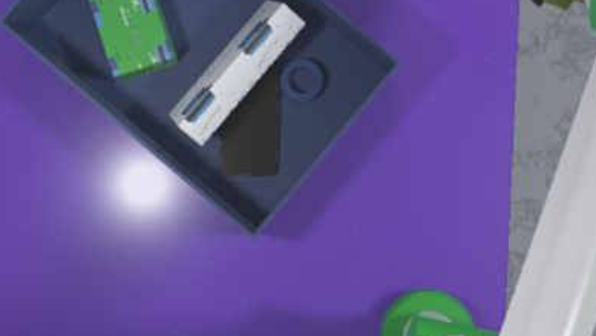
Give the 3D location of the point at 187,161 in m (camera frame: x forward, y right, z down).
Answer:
(1.262, -0.136, -0.008)

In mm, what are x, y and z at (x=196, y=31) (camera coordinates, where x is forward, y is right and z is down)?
(1261, -126, -170)

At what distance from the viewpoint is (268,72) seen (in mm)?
1254

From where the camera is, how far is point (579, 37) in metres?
2.090

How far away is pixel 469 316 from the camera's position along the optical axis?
1.236 metres

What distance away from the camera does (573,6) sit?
2.090 m

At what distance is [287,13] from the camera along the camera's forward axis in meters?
1.169

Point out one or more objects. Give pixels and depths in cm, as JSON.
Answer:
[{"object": "phone", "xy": [253, 129], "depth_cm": 125.4}, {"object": "box", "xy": [130, 23], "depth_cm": 119.6}]

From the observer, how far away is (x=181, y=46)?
126.1cm

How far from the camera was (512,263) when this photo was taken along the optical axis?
6.857 feet

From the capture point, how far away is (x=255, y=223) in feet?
4.142
